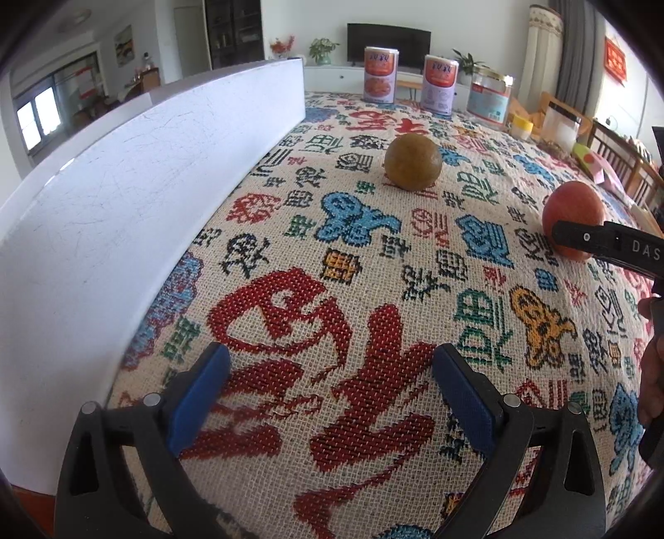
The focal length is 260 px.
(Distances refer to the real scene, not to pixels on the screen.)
Query: What's the spatial distance between point (x=191, y=317) and point (x=349, y=385)?
Result: 9.1cm
Query: How far into the scene is point (x=254, y=284), counting from the camera?
Result: 14.0cm
Query: Report the depth value at point (x=442, y=433).
Result: 8.8cm
Query: Say the depth of point (x=349, y=385).
Result: 10.5cm
Query: How far do you reckon point (x=380, y=475) is from point (x=254, y=284)?
Result: 11.6cm
